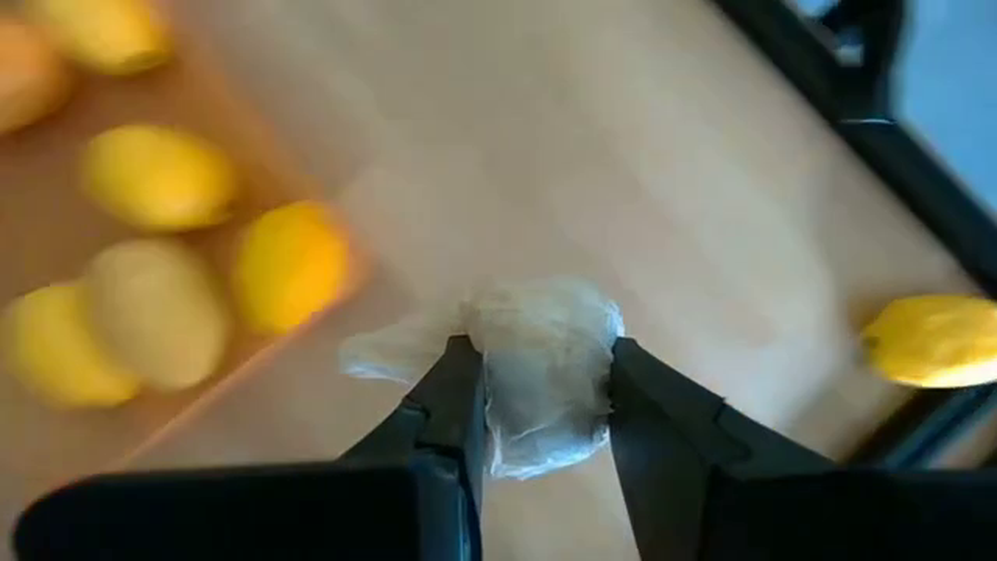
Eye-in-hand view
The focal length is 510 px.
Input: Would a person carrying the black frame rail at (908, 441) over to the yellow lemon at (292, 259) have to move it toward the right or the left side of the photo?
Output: left
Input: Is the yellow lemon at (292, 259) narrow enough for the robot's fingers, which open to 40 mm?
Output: no
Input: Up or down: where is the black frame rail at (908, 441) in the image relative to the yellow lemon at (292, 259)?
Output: down
